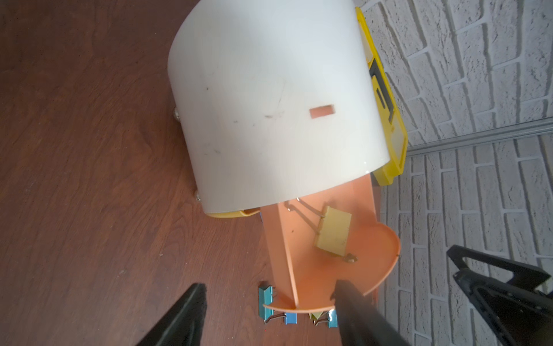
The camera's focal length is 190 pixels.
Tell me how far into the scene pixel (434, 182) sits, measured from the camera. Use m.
0.729 m
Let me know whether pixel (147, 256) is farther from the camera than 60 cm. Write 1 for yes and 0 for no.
0
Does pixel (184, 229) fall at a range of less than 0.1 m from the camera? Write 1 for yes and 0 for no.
0
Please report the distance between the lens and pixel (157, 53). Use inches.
11.9 in
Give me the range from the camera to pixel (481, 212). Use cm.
61.3 cm
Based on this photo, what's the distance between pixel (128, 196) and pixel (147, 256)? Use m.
0.082 m
